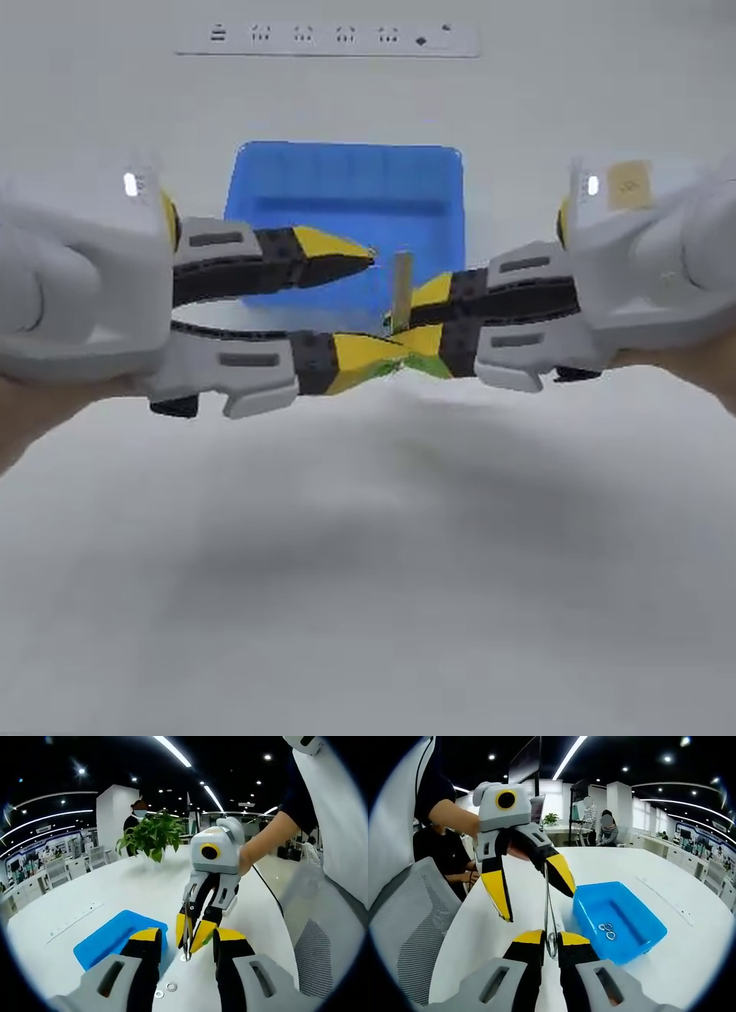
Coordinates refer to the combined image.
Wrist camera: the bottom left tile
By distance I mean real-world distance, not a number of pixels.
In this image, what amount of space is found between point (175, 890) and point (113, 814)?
10.163ft

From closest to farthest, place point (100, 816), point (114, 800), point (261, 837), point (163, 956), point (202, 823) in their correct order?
1. point (163, 956)
2. point (261, 837)
3. point (114, 800)
4. point (100, 816)
5. point (202, 823)

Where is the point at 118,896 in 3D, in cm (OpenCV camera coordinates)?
(-25.6, 8.5, 40.3)

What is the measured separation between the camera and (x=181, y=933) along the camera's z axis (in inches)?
5.62

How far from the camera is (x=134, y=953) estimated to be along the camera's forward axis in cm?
6.2

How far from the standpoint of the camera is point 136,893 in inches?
16.89

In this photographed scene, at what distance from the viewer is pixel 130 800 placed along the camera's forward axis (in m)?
2.77

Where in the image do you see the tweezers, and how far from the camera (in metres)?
[187, 934], 0.140 metres

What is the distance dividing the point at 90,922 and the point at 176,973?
282 mm

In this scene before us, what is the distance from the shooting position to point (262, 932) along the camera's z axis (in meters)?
0.21

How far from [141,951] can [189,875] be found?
0.52m

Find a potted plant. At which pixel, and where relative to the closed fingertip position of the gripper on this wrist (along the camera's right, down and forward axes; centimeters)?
[153, 837], offset (-15.4, -22.5, 40.4)

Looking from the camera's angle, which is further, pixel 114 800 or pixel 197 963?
pixel 114 800

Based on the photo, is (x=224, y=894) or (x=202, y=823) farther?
(x=202, y=823)

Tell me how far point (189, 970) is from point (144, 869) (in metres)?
0.64

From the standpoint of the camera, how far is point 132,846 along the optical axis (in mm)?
614

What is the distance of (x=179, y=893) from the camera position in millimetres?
417

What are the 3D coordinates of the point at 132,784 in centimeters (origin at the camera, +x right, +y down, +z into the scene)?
(-160.6, -271.2, 264.2)

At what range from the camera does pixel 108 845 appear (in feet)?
8.93
